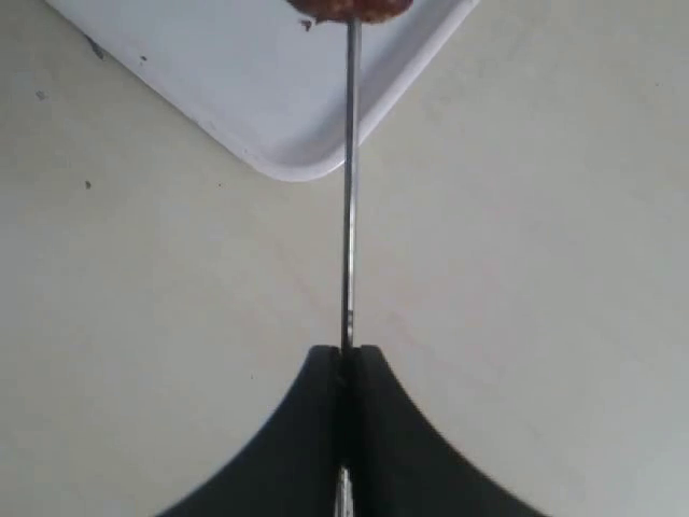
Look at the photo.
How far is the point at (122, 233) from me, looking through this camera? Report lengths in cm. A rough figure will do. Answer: Its depth is about 24 cm.
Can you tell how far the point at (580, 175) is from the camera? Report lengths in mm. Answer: Roughly 244 mm.
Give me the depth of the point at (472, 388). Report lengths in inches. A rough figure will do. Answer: 9 in or so.
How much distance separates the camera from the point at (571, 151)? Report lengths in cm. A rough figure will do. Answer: 24 cm or so.
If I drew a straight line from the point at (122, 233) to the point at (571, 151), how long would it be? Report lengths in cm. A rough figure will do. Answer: Around 21 cm, point to point.
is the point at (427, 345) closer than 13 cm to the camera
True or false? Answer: false
